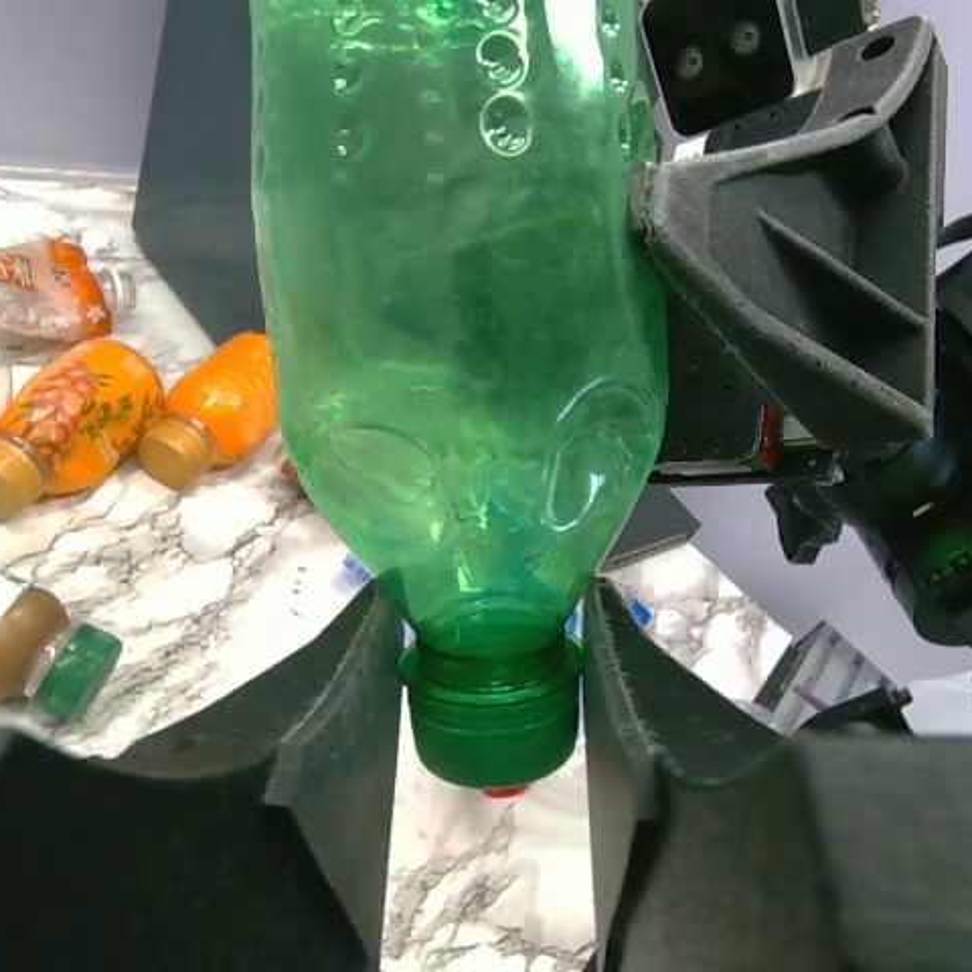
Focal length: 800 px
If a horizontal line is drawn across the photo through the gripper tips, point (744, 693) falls below it.
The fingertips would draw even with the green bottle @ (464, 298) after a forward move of 0.9 cm.
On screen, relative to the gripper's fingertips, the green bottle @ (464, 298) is higher.
